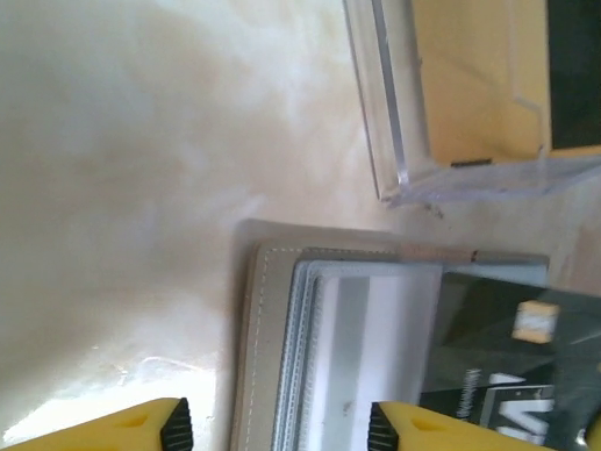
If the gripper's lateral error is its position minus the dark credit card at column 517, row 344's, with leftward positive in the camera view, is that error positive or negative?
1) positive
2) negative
1)
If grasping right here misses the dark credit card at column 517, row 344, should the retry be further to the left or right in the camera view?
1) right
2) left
1)
